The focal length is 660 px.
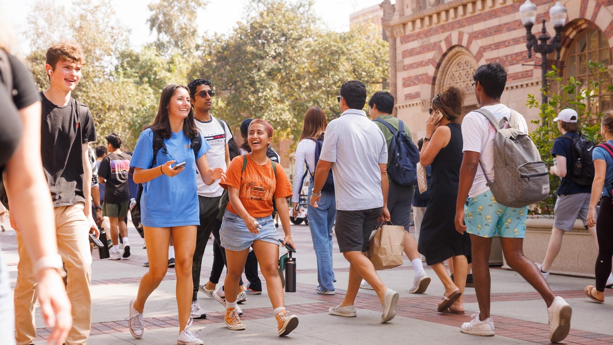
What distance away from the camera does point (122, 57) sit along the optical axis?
5075 centimetres

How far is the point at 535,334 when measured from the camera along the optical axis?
515cm

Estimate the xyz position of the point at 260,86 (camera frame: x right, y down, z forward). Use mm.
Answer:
(-2337, -4373, 33875)

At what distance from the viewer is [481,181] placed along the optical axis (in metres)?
5.23

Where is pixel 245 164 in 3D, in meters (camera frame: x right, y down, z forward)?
(-0.51, -0.06, 5.51)

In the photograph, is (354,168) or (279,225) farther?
(279,225)

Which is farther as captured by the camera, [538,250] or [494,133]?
[538,250]

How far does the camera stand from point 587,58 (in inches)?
636

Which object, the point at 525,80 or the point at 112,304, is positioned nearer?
the point at 112,304

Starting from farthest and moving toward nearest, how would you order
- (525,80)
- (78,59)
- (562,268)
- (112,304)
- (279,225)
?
(279,225) > (525,80) > (562,268) > (112,304) > (78,59)

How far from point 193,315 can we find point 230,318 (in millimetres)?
696

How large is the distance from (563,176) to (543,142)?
6.30 ft

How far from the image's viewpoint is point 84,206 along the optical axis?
180 inches

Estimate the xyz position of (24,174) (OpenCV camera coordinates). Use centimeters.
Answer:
(-82, 1, 194)

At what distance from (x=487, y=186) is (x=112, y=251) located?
8.37 metres

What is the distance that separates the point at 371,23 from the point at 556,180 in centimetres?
3917

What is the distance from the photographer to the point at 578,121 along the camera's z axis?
31.3 feet

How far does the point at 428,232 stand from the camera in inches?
249

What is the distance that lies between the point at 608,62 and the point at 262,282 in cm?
1117

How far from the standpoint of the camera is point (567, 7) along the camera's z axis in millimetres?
16172

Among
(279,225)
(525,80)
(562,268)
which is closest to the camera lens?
(562,268)

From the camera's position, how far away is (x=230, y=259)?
545 cm

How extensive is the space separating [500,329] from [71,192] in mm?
3476
